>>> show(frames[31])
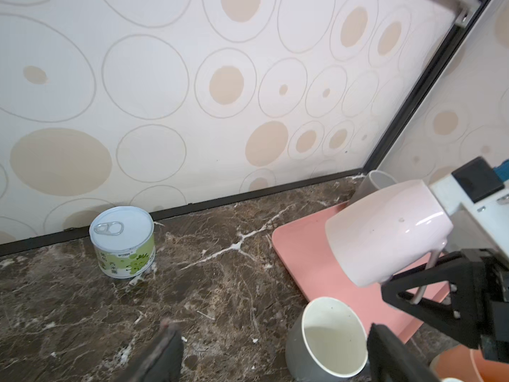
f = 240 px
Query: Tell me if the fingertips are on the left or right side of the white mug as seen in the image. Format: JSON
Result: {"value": "left"}
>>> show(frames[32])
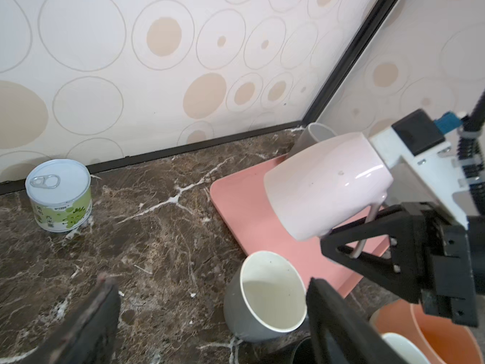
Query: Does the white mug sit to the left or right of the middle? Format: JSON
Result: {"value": "right"}
